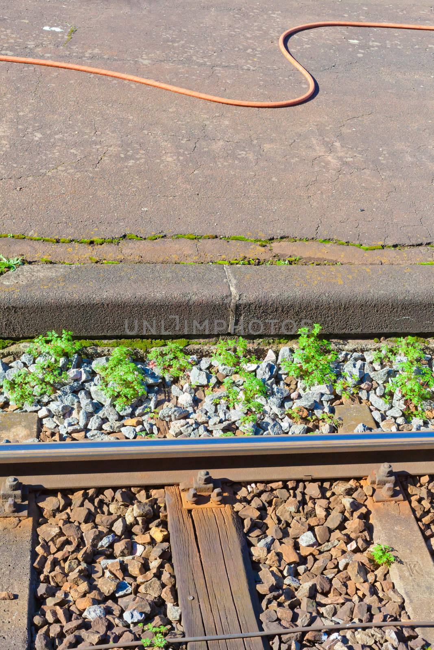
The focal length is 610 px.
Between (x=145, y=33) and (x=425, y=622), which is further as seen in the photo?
(x=145, y=33)

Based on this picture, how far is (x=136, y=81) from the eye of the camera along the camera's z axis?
676 cm

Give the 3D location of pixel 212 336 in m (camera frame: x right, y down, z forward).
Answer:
(-0.03, 0.08, 4.11)

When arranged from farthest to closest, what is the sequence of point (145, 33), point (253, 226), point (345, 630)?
point (145, 33)
point (253, 226)
point (345, 630)

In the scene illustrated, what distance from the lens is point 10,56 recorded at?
275 inches

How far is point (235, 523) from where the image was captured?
112 inches

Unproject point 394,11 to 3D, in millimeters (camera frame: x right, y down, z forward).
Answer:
(2796, -4930, 9648)

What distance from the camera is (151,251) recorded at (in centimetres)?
450

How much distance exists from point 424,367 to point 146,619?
246cm

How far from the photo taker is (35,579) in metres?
2.58

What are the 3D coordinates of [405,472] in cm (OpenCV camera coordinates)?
(98, 76, 317)

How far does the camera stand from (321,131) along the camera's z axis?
248 inches

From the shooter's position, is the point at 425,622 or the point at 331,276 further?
the point at 331,276

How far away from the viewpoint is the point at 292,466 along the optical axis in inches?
123

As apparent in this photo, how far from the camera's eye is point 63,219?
4707 mm

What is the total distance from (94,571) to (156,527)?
334mm

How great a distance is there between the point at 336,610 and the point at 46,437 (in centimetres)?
169

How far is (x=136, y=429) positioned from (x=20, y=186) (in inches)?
103

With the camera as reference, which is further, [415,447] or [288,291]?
[288,291]

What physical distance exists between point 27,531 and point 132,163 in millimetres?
3635

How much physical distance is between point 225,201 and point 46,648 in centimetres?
366

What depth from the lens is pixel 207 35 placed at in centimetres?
799

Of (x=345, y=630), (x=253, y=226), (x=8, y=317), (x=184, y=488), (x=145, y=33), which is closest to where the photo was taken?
(x=345, y=630)
